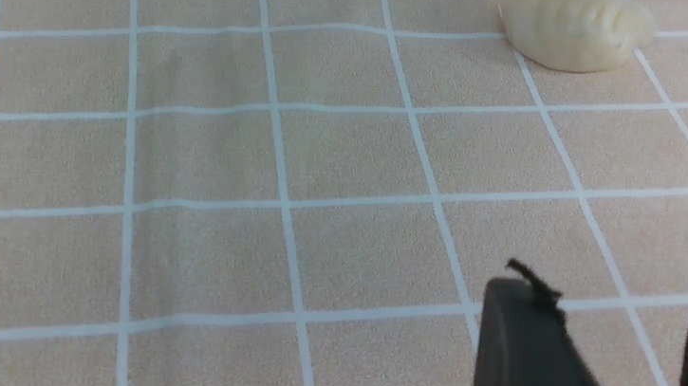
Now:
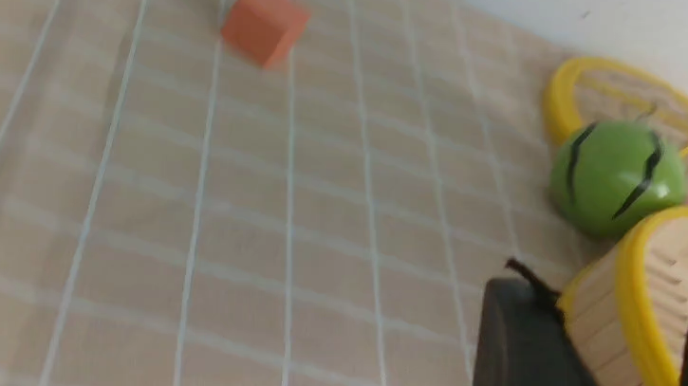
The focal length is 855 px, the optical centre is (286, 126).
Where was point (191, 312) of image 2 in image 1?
out of view
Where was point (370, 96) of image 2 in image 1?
out of view
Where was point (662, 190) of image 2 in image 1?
out of view
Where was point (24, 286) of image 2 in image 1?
out of view
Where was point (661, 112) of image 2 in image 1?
out of view
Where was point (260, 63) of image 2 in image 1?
out of view
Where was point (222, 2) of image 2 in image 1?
out of view
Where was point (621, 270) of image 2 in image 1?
out of view
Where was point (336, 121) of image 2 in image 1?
out of view
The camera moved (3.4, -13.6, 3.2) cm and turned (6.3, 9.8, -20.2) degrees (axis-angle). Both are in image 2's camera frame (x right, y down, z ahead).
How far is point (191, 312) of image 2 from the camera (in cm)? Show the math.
Match in image 1: out of view, so can't triangulate
Depth ≈ 36.4 cm
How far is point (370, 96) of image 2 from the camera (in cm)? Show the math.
Match in image 1: out of view, so can't triangulate
Depth ≈ 54.9 cm
